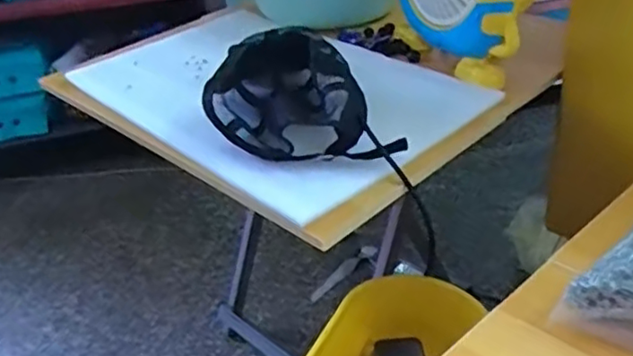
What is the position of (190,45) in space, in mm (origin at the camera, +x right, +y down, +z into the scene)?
(-183, -193, 924)

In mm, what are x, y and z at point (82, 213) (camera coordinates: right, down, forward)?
(-541, 83, 1470)

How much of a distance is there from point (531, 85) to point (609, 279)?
1.255 ft

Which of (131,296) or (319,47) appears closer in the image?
(319,47)

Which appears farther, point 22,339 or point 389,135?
point 22,339

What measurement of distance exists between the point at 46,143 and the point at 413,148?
126.0 centimetres

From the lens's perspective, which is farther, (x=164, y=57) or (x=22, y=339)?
(x=22, y=339)

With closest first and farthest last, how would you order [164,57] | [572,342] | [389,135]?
[572,342]
[389,135]
[164,57]

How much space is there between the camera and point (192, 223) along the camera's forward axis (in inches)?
55.82

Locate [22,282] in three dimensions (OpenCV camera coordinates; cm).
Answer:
(-60.2, 21.5, 130.3)

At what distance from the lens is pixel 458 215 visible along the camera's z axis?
4.659 ft

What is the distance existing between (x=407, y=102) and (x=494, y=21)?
137mm

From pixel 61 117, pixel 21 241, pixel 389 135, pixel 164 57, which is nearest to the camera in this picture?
pixel 389 135

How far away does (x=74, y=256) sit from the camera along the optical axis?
1.357m

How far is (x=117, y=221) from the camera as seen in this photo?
1436mm

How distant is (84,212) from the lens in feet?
4.835

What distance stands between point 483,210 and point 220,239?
1.975 ft

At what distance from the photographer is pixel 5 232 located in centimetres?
143.6

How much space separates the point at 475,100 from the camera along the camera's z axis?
741mm

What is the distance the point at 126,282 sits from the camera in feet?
4.249

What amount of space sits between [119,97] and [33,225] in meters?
0.725

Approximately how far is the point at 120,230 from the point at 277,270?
374 mm

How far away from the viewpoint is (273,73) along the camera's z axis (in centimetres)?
76.8
